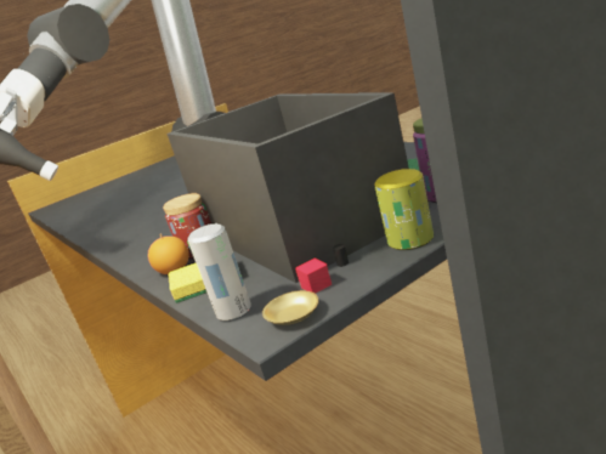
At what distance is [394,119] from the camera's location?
0.921 metres

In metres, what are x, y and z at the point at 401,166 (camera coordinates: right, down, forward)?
(0.164, -0.099, 0.947)

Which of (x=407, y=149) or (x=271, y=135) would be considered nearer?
(x=271, y=135)

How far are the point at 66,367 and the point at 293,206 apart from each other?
2134 mm

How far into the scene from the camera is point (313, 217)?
0.875m

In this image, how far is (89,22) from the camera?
3.639ft

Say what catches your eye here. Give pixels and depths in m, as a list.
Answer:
- block [313,276]: 0.826 m
- bowl [290,307]: 0.805 m
- can [220,272]: 0.792 m

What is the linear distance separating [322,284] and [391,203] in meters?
0.161

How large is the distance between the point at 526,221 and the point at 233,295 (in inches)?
20.96

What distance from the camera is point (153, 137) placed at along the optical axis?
2.023 metres

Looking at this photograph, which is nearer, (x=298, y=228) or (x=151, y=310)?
(x=298, y=228)

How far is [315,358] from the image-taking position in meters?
2.134

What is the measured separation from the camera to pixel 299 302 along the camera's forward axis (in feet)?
2.652

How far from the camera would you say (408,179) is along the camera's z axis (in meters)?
0.851

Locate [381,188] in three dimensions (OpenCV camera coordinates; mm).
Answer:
(119, -57, 856)

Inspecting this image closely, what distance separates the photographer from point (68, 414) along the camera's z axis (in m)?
2.230

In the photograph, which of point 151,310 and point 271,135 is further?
point 151,310

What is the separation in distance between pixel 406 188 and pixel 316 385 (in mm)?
1300
